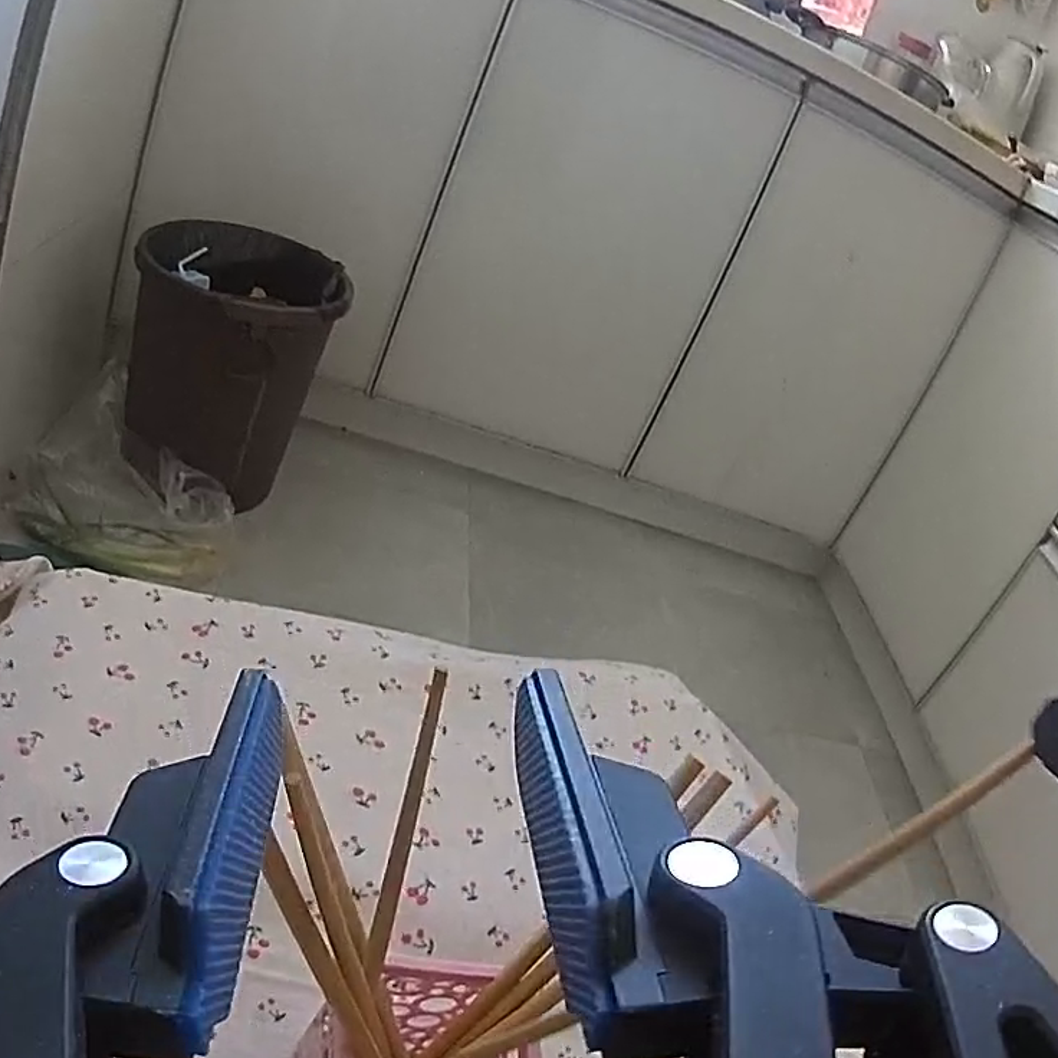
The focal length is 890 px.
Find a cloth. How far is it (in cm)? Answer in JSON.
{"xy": [0, 712], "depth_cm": 44.0}
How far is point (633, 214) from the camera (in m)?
1.100
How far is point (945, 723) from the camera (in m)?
0.972
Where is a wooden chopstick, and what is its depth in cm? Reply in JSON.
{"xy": [319, 952], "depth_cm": 23.8}
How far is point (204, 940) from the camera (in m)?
0.070
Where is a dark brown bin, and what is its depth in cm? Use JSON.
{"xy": [224, 362], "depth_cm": 93.5}
